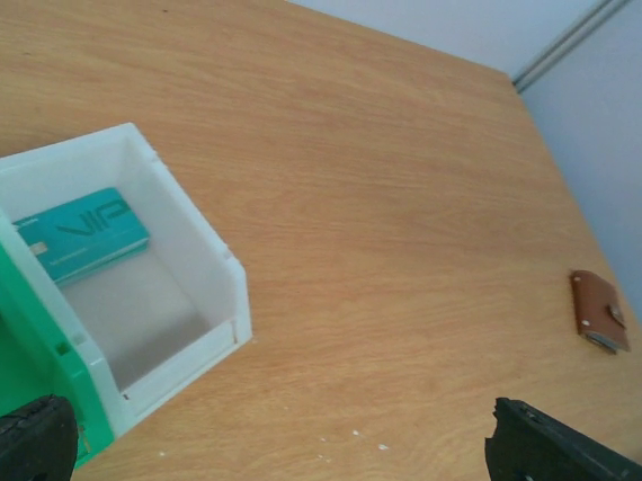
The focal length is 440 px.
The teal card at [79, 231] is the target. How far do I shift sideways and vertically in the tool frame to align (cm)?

15 centimetres to the left, then 5 centimetres down

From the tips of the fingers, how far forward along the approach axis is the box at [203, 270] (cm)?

22 centimetres

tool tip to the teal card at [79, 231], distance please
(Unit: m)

0.29 metres

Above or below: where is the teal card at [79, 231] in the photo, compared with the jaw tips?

above

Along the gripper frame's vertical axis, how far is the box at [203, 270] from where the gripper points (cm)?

7 centimetres down

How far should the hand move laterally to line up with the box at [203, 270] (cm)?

6 centimetres to the left

